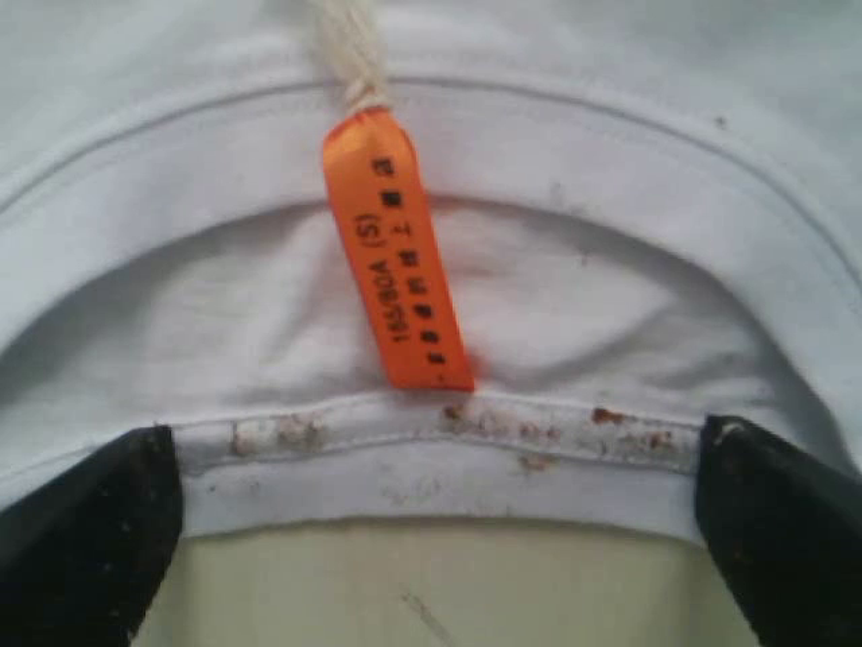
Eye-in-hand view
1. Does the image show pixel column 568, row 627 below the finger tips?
Yes.
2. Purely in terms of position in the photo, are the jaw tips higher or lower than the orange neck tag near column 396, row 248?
Lower.
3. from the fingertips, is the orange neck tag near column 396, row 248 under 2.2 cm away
No.
